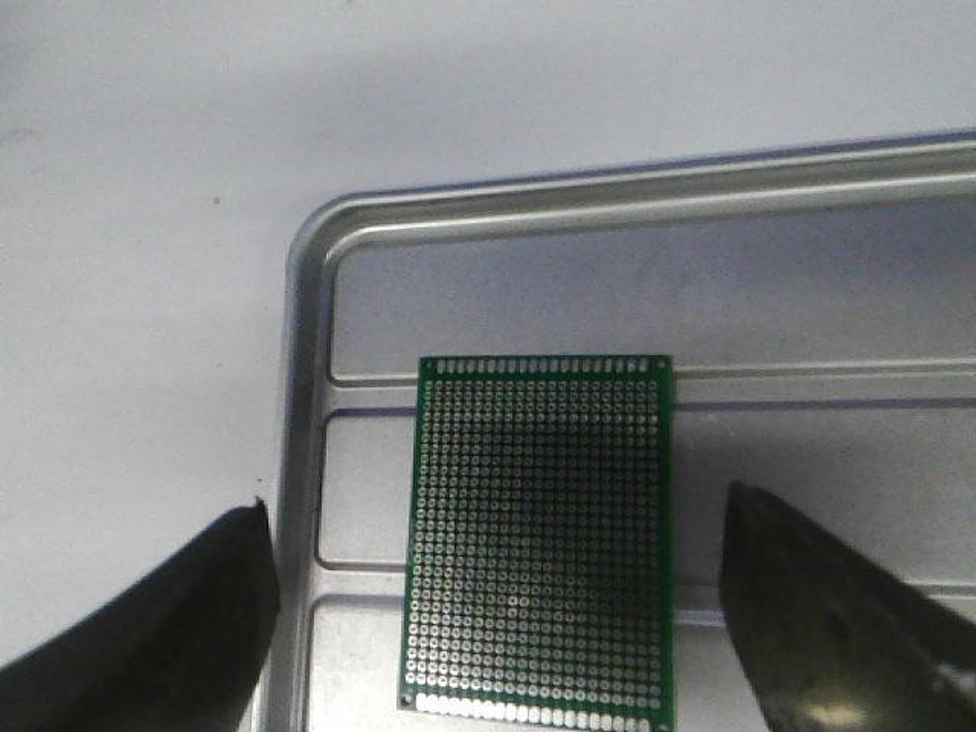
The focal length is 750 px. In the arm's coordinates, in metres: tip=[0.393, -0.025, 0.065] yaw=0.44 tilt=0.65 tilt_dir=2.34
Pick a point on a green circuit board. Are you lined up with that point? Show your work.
Green circuit board: at (537, 534)
Spot straight below the gripper: (563, 549)
Gap right in the picture: about -0.006 m
Gap up in the picture: about 0.003 m
Picture right, in the arm's axes = (cos(yaw), sin(yaw)) = (cos(0.44), sin(0.44)) = (0.905, 0.426)
Picture up, in the arm's axes = (-sin(yaw), cos(yaw)) = (-0.426, 0.905)
Move = gap right * picture right + gap up * picture up = -0.006 * (0.905, 0.426) + 0.003 * (-0.426, 0.905) = (-0.007, 0.000) m
Goal = tip + move = (0.393, -0.025) + (-0.007, 0.000) = (0.386, -0.025) m
Distance to move = sqrt((-0.007)^2 + 0.000^2) = 0.007 m
Lined up (within 0.02 m)? 0.007 < 0.02, so yes
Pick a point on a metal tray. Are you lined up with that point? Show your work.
Metal tray: at (307, 459)
Spot straight below the gripper: (563, 549)
Gap right in the picture: about -0.065 m
Gap up in the picture: about 0.023 m
Picture right, in the arm's axes = (cos(yaw), sin(yaw)) = (cos(0.44), sin(0.44)) = (0.905, 0.426)
Picture up, in the arm's axes = (-sin(yaw), cos(yaw)) = (-0.426, 0.905)
Move = gap right * picture right + gap up * picture up = -0.065 * (0.905, 0.426) + 0.023 * (-0.426, 0.905) = (-0.069, -0.007) m
Goal = tip + move = (0.393, -0.025) + (-0.069, -0.007) = (0.324, -0.032) m
Distance to move = sqrt((-0.069)^2 + (-0.007)^2) = 0.069 m
Lined up (within 0.02 m)? 0.069 >= 0.02, so no
